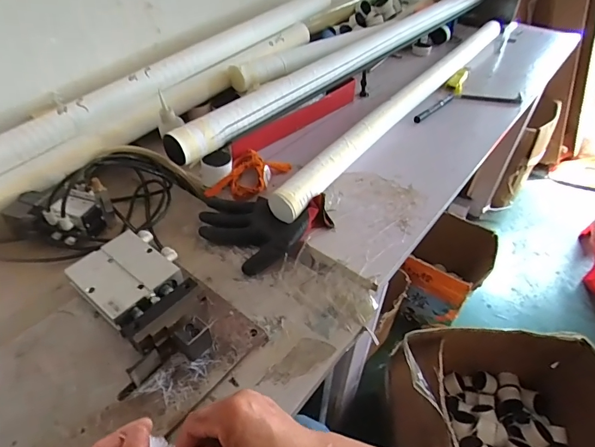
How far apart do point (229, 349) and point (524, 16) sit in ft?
5.863

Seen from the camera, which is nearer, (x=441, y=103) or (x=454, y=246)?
(x=441, y=103)

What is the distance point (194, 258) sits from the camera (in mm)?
586

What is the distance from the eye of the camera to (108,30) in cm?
71.1

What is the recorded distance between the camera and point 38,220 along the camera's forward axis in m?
0.554

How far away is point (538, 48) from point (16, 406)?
4.615 feet

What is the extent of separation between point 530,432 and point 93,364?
3.261 feet

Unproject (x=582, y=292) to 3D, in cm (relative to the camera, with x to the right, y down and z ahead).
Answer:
(105.7, 25.6, 147.4)

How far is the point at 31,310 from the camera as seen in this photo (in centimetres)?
50.5

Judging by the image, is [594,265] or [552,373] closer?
[552,373]

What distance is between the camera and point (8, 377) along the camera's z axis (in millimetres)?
442

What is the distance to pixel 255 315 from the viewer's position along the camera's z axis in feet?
1.679

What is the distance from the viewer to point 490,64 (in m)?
1.165

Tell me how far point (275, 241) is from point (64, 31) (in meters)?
0.488

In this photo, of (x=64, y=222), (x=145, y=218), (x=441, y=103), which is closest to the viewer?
(x=64, y=222)

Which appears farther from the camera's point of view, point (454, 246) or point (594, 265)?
point (594, 265)

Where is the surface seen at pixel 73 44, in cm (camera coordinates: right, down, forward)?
(-37.8, -30.2, 66.9)

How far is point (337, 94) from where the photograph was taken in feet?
2.765

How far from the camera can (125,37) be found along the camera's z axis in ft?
2.417

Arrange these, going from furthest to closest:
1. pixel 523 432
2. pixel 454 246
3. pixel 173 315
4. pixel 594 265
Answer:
pixel 594 265, pixel 454 246, pixel 523 432, pixel 173 315

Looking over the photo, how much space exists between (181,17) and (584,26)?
1.445m

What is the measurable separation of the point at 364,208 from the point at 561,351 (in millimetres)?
695

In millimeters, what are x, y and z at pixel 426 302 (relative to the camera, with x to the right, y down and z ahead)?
(390, 238, 1200)
